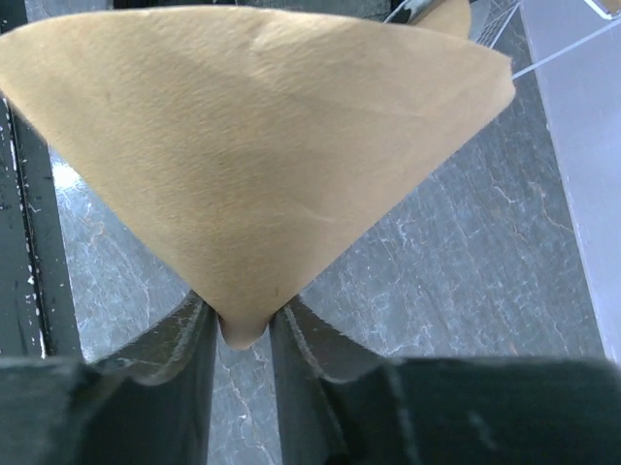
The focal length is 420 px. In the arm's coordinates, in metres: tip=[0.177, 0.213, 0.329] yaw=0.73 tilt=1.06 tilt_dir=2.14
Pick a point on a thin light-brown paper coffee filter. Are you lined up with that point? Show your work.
Thin light-brown paper coffee filter: pixel (251, 123)
Going straight down, the gripper lands at: (242, 282)
Offset right in the image ≈ -0.015 m, after correcting for the viewing angle (in raw pixels, the point is right of the landing spot)
Offset up in the image ≈ 0.031 m
Image right, in the arm's axes = (cos(yaw), sin(yaw)) = (cos(0.73), sin(0.73)) = (0.745, 0.667)
Image up, in the arm's axes = (-sin(yaw), cos(yaw)) = (-0.667, 0.745)
Move = offset right × image right + offset up × image up = -0.015 × (0.745, 0.667) + 0.031 × (-0.667, 0.745) = (-0.032, 0.013) m
Goal = tip + move = (0.177, 0.213) + (-0.032, 0.013) = (0.145, 0.226) m
Length of the move = √((-0.032)² + 0.013²) = 0.035 m
Lined up (within 0.02 m)? 0.035 ≥ 0.02, so no
